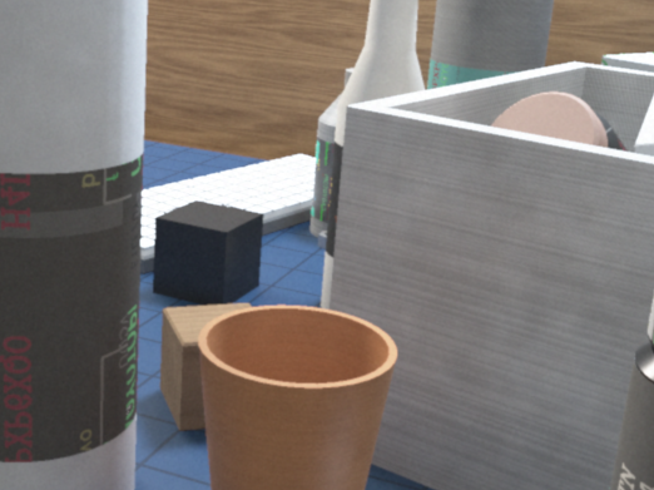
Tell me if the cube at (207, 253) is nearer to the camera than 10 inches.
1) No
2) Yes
1)
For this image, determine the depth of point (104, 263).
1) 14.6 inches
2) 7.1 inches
1)
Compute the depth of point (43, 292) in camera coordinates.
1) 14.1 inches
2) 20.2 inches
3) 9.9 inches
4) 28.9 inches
1)
